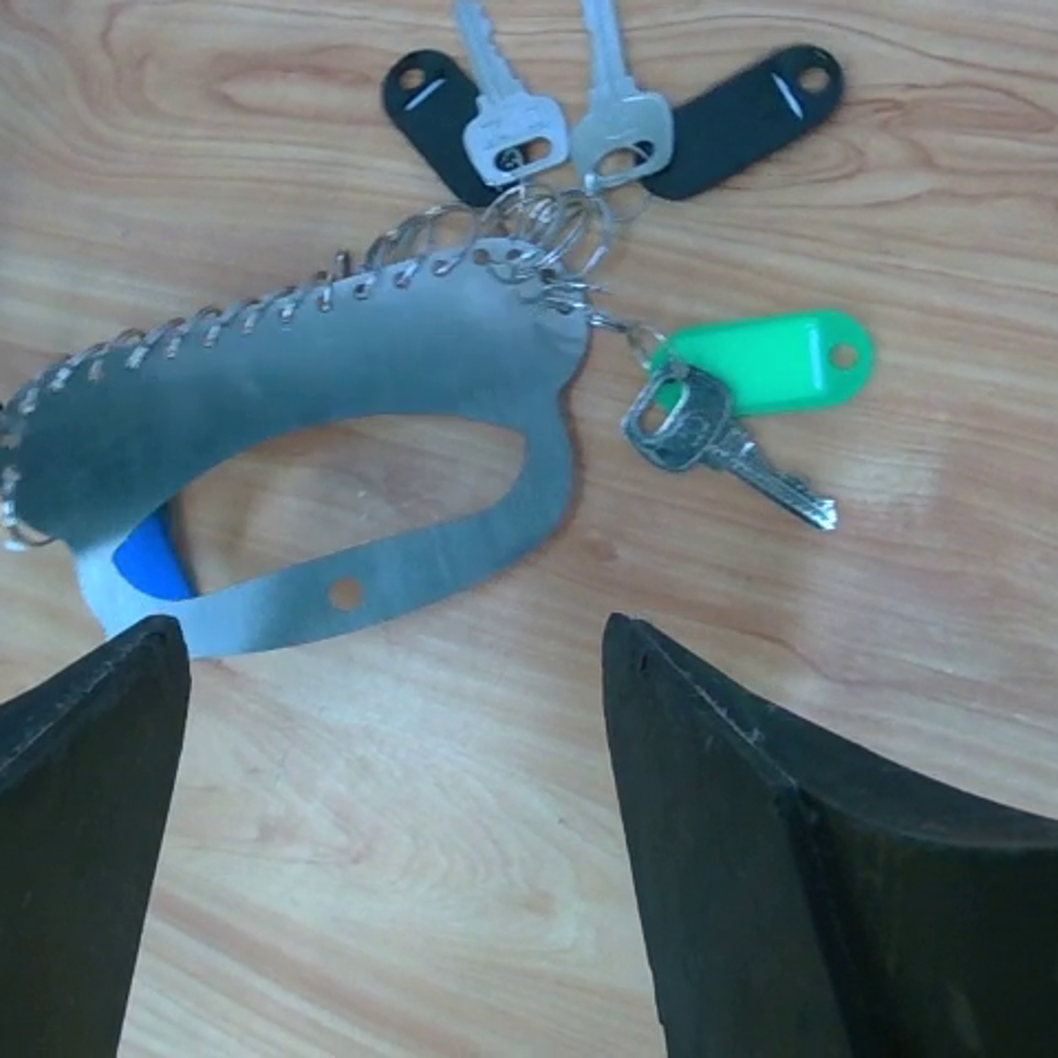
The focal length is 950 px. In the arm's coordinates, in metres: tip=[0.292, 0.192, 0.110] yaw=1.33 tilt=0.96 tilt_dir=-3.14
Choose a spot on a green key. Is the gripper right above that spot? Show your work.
Green key: pixel (772, 358)
Spot straight below the gripper: (501, 609)
Error right in the picture ≈ 0.066 m
Error up in the picture ≈ 0.057 m
Picture right, in the arm's axes = (cos(yaw), sin(yaw)) = (cos(1.33), sin(1.33)) = (0.238, 0.971)
Picture up, in the arm's axes = (-sin(yaw), cos(yaw)) = (-0.971, 0.238)
Move = error right × picture right + error up × picture up = 0.066 × (0.238, 0.971) + 0.057 × (-0.971, 0.238) = (-0.040, 0.078) m
Target = tip + move = (0.292, 0.192) + (-0.040, 0.078) = (0.252, 0.270) m
Length of the move = √((-0.040)² + 0.078²) = 0.088 m
Lined up (within 0.02 m)? 0.088 ≥ 0.02, so no
